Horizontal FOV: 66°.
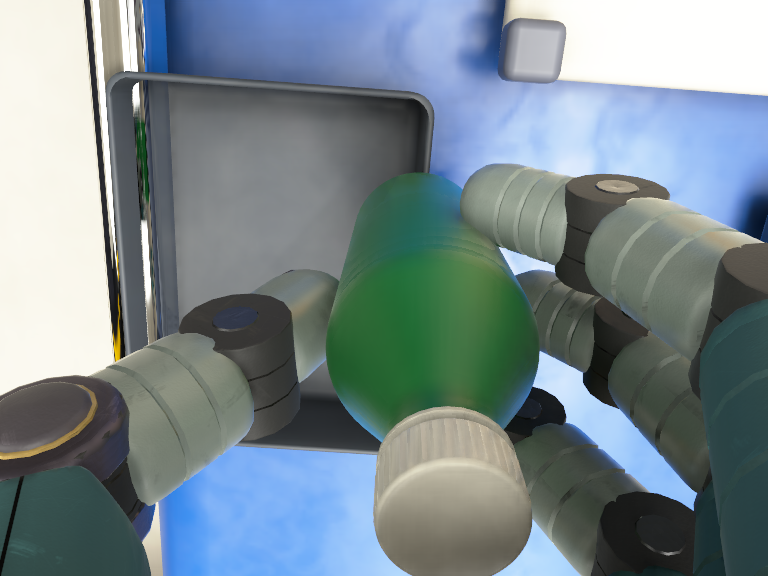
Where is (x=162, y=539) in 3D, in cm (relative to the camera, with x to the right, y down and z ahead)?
(-16.0, 18.2, 42.7)

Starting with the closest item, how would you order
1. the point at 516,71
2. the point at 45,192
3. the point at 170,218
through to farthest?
the point at 516,71 → the point at 170,218 → the point at 45,192

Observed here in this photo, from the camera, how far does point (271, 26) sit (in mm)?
295

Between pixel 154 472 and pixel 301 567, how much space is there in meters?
0.311

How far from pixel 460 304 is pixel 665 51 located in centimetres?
20.5

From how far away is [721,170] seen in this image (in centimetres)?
31.7

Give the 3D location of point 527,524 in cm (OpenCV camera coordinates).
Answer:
(2.3, 3.8, 9.5)

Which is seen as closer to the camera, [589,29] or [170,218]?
[589,29]

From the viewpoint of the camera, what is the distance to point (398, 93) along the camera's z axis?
248mm

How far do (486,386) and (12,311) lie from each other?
49.66 inches

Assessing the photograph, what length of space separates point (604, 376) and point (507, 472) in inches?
3.55

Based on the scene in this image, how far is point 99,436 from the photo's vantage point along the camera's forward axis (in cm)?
12.2

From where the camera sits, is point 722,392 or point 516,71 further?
point 516,71

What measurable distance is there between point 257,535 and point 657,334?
13.45 inches

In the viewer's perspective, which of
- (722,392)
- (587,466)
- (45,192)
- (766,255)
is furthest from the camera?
(45,192)

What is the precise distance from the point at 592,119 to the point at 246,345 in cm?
23.6

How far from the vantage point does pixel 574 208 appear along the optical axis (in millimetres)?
152

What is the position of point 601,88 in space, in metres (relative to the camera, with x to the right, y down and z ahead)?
(0.112, -0.103, 0.304)

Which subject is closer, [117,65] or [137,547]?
[137,547]

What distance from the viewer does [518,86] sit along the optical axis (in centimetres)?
30.4

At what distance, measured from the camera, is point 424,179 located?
23.4 centimetres

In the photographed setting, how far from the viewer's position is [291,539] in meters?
0.399

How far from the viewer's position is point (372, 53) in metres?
0.299
